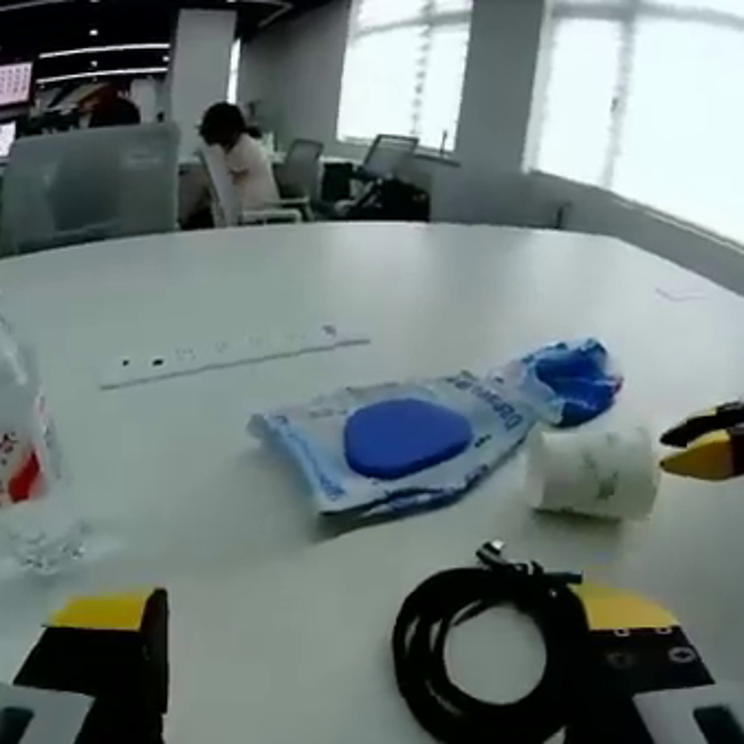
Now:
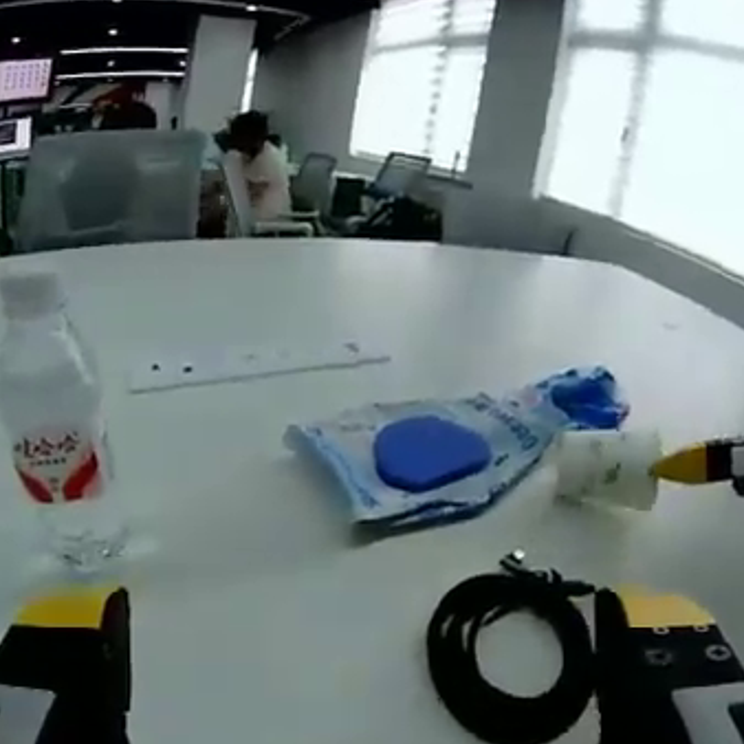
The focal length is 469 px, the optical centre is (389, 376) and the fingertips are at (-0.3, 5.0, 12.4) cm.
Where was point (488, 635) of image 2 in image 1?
[460, 635]
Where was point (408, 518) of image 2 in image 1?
[376, 508]
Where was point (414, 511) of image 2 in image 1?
[383, 500]
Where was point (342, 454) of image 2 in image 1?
[307, 442]
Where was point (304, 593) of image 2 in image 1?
[265, 591]
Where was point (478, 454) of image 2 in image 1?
[458, 436]
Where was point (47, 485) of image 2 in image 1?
out of view
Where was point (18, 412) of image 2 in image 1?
out of view
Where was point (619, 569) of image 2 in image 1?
[615, 553]
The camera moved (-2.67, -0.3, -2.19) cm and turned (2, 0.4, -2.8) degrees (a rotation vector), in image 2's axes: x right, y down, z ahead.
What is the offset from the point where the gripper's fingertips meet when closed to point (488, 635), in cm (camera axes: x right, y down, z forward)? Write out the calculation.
In image 1: (460, 635)
Lens distortion: too large to triangulate
Estimated depth ≈ 24.0 cm
Right of the camera ≈ 5.8 cm
Down from the camera ≈ 15.1 cm
From the fingertips = (right, down, depth) - fingertips = (5.8, 15.1, 24.0) - (-0.3, 5.0, 12.4) = (6.1, 10.1, 11.6) cm
Between the fingers? no
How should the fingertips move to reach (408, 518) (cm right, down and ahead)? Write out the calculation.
In image 1: (376, 508)
Lens distortion: small
With the camera's turn undone = (376, 508) rotated by (-2, -0.4, 2.8) degrees = (366, 525)
Parallax in x = 366 - 408 = -42 px
Pixels from centre = 366 - 389 = -23 px
Depth = (focal length * move right - pixels from centre * move ahead) / parallax = (469 * (-2.67) - (-23) * (-2.19)) / (-42) = (-1252.23 - 50.37) / (-42) = -1302.6 / (-42) = 31.0 cm
Right of the camera ≈ 1.3 cm
Down from the camera ≈ 9.6 cm
From the fingertips = (right, down, depth) - fingertips = (1.3, 9.6, 31.0) - (-0.3, 5.0, 12.4) = (1.6, 4.6, 18.6) cm
Between the fingers? no
